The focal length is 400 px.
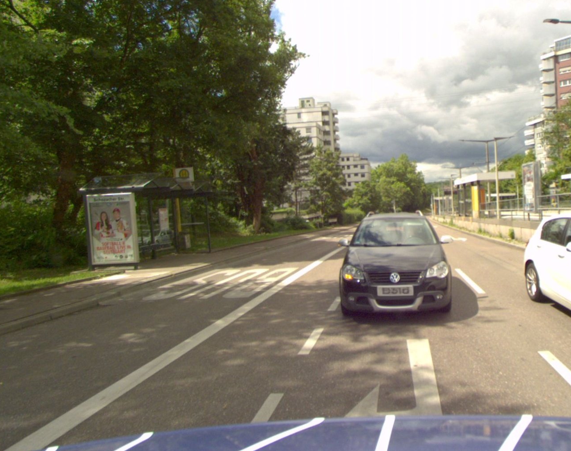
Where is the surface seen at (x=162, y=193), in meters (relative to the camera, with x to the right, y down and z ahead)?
(-3.61, -1.05, 14.33)

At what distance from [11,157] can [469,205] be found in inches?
985

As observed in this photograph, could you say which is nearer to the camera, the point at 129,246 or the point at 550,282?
the point at 550,282

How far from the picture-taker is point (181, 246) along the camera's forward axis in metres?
18.0

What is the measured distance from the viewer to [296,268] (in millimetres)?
12722

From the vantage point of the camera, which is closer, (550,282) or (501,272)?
(550,282)

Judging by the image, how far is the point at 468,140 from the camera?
43.6 metres

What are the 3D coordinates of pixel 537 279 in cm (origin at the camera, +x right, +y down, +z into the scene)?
(372, 81, 528)

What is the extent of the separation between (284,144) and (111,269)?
21.8 meters

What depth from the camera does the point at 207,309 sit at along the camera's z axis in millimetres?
8080

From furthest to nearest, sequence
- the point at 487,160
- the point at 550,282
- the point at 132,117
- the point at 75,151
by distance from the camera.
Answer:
the point at 487,160
the point at 132,117
the point at 75,151
the point at 550,282

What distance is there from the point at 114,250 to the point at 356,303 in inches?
378

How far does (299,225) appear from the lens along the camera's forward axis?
42.7m

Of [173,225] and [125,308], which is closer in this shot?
[125,308]

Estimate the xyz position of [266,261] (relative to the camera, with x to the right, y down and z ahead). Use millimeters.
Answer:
(-467, 1281, 15453)

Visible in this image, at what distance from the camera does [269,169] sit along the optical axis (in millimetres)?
31758

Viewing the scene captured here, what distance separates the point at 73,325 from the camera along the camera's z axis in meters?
7.88

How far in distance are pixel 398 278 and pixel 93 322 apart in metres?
5.38

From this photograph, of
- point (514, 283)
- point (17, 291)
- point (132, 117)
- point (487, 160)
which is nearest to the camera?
point (514, 283)

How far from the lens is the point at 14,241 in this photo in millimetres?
15967

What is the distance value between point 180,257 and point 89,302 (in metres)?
8.40

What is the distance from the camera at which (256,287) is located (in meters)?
9.98

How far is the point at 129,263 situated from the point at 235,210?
31.0 metres
